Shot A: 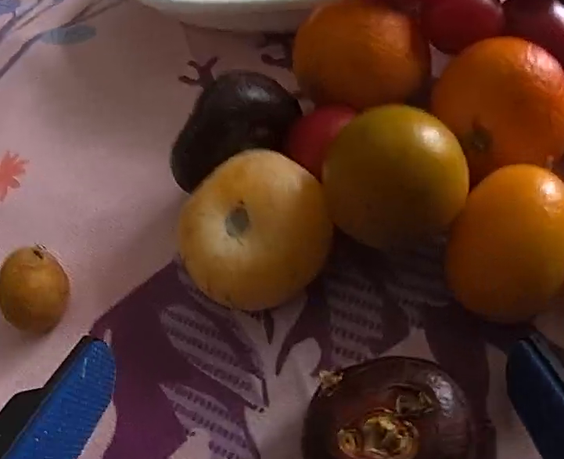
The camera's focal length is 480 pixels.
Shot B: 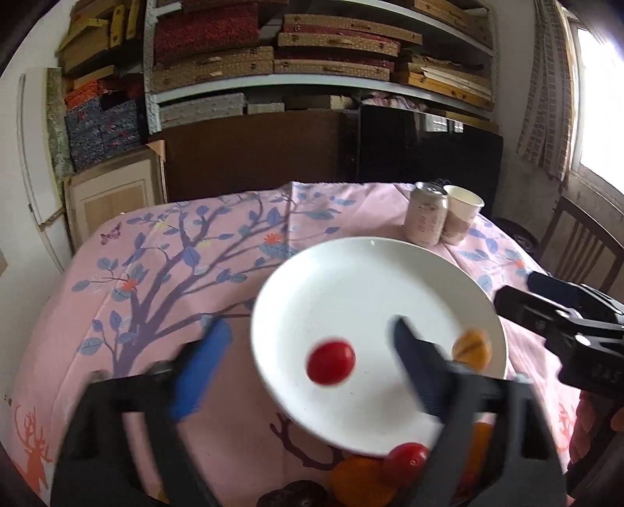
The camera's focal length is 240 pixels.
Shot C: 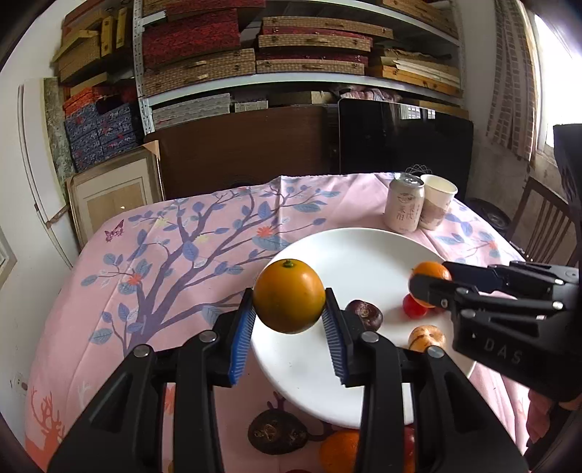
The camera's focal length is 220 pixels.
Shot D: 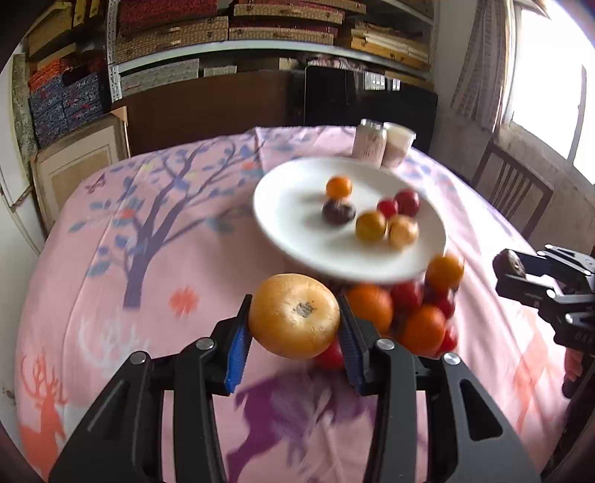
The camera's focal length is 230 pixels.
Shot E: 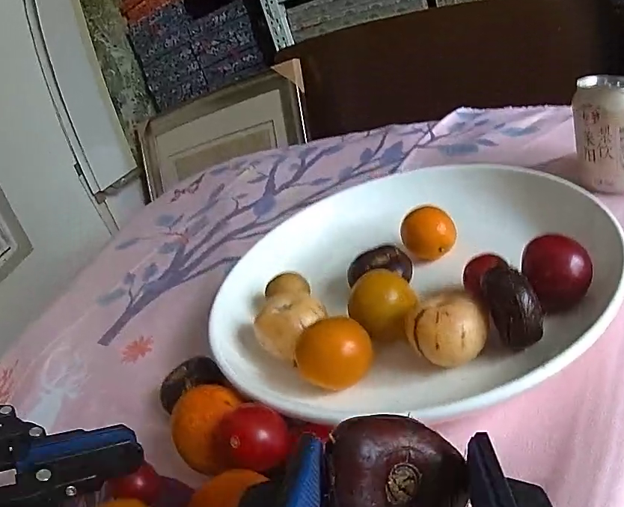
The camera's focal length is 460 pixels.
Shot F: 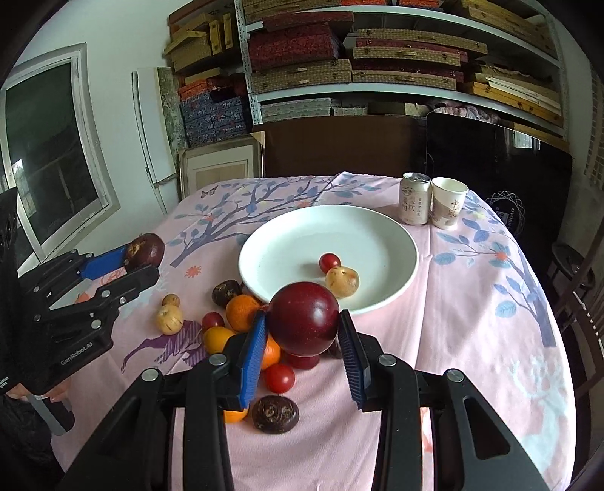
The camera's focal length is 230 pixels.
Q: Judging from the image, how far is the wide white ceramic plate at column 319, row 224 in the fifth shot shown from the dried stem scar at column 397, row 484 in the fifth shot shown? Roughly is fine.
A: About 27 cm.
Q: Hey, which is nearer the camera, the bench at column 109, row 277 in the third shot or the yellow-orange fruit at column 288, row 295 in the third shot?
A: That would be the yellow-orange fruit.
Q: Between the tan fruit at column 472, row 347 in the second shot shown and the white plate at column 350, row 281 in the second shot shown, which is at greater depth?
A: Farther: the white plate
